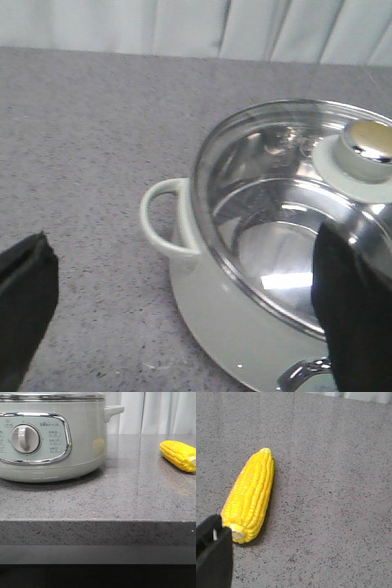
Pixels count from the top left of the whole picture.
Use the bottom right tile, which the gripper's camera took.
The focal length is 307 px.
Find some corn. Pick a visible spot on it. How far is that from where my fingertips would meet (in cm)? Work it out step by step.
Where the fingertips would meet: pixel (314, 534), depth ~ 11.7 cm
Corn: pixel (251, 496), depth ~ 38.5 cm
Ahead = object depth - fingertip depth = 38.5 - 11.7 = 26.8 cm
Right of the fingertips ~ -7.2 cm
Down from the fingertips ~ 2.5 cm
Total distance = sqrt(ahead**2 + right**2 + down**2) = sqrt(26.8**2 + (-7.2)**2 + 2.5**2) = 27.9 cm
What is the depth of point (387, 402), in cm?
76.9
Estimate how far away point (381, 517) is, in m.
0.443
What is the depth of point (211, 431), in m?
0.584
